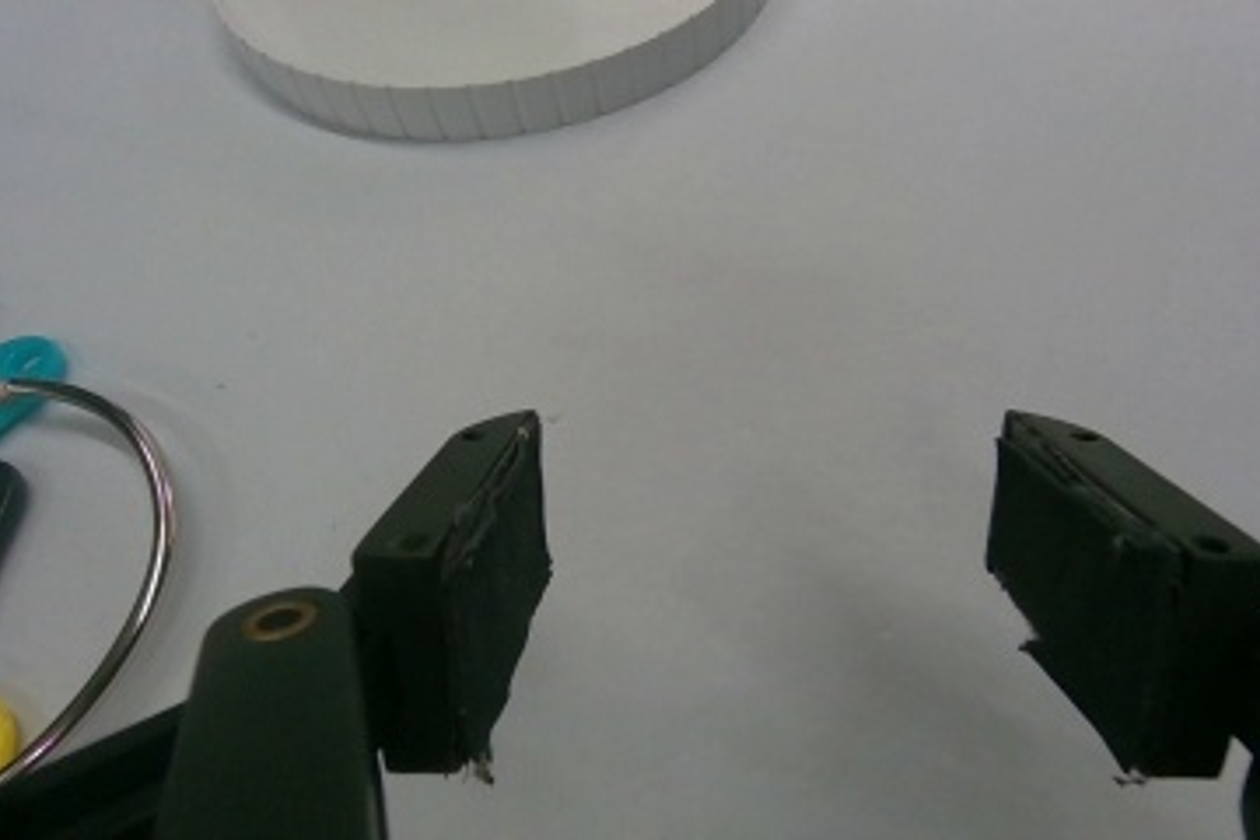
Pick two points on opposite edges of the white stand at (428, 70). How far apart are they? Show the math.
True size ≈ 11.8 cm
Endpoints: (253, 70), (694, 70)
Size in pixels = 694 − 253 = 441 px
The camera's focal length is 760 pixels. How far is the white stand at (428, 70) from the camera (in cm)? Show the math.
Depth = focal length × true size ÷ size in pixels = 760 × 11.8 ÷ 441 = 20.3 cm
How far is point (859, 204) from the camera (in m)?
0.178
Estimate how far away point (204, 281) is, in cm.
17.4
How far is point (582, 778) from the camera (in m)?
0.118
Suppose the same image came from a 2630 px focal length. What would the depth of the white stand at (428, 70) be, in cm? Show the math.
Depth = focal length × true size ÷ size in pixels = 2630 × 11.8 ÷ 441 = 70.4 cm
